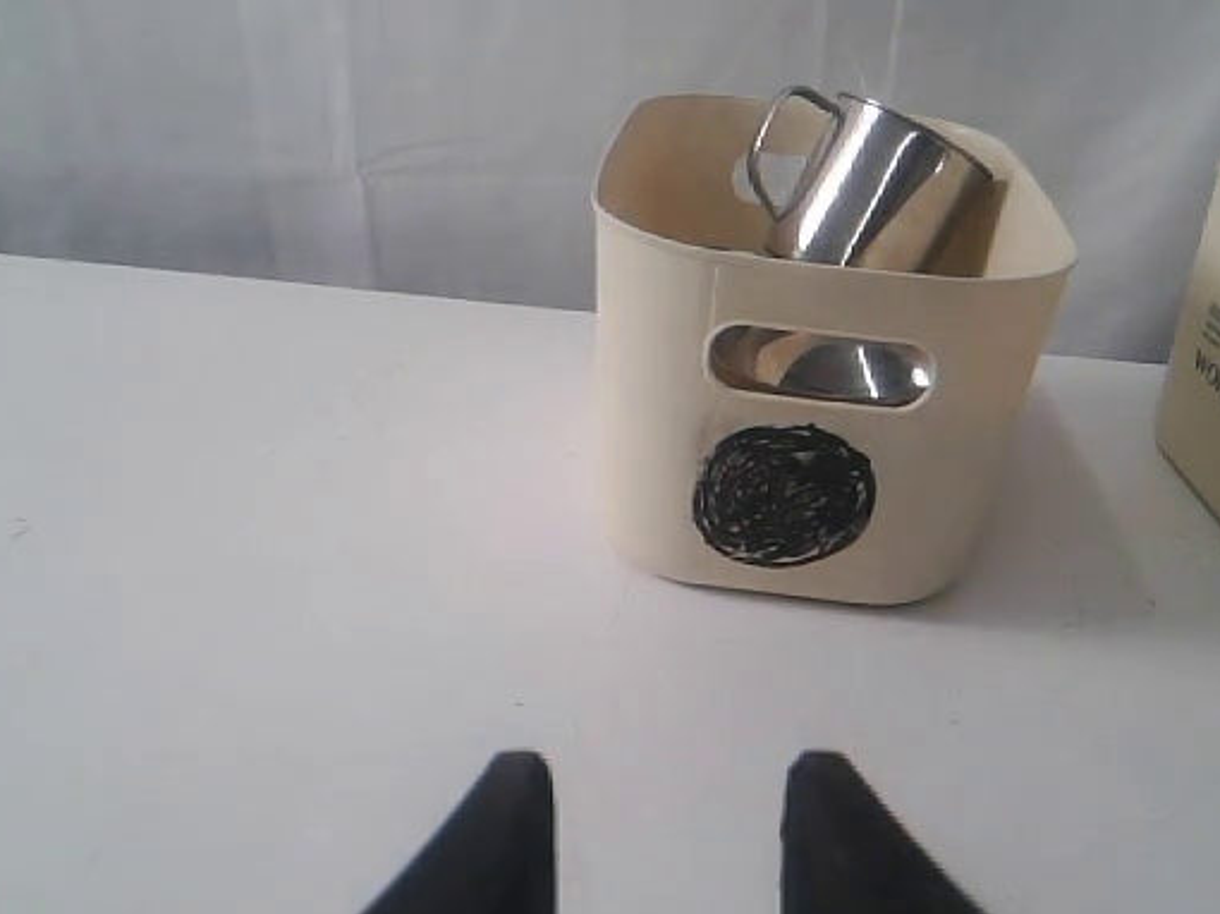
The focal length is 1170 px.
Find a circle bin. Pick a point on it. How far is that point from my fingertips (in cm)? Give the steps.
Where the fingertips would meet: pixel (670, 834), depth ≈ 12.0 cm
Circle bin: pixel (749, 489), depth ≈ 43.7 cm
Forward = object depth - fingertip depth = 43.7 - 12.0 = 31.7 cm
Right of the fingertips ≈ 3.4 cm
Down from the fingertips ≈ -4.4 cm
Distance = √(forward² + right² + down²) = √(31.7² + 3.4² + (-4.4)²) = 32.2 cm
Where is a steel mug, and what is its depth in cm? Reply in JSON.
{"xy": [883, 166], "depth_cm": 52.1}
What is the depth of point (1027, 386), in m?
0.431
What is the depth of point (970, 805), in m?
0.382
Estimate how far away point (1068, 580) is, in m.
0.510
